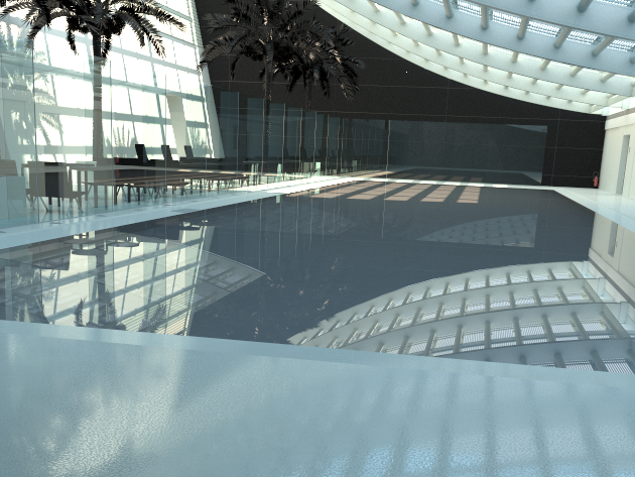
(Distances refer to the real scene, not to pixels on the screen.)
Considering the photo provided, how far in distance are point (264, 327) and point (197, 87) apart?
1512 cm

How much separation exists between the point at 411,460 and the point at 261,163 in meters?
24.0

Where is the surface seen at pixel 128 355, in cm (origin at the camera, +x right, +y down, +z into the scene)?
(-119, 73, 547)

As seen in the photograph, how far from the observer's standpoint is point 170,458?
12.0 ft

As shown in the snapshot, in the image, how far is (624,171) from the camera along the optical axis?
36018 mm

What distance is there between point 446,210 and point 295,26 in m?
12.9

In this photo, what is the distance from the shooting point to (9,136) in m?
12.9

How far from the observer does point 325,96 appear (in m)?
42.6

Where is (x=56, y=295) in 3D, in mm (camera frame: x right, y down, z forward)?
(-2294, 501, 7721)

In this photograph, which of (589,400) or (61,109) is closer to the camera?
(589,400)

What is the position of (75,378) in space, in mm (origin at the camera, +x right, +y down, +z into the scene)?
(-1364, 779, 4861)

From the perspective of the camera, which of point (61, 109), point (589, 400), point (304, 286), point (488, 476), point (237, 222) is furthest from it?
point (237, 222)

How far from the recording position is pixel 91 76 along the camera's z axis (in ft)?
50.9

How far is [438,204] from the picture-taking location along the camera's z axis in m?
24.5

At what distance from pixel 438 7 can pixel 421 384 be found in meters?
20.5

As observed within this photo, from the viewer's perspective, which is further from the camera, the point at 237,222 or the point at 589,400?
the point at 237,222

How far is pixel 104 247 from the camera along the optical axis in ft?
37.4

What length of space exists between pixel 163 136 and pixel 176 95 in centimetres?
119

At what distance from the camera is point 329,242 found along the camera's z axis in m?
13.2

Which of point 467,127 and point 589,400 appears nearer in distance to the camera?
point 589,400

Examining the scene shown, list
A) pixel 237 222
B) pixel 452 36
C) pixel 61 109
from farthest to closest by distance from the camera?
pixel 452 36
pixel 237 222
pixel 61 109

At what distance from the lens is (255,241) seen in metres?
12.9

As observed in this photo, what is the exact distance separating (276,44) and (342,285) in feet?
79.0
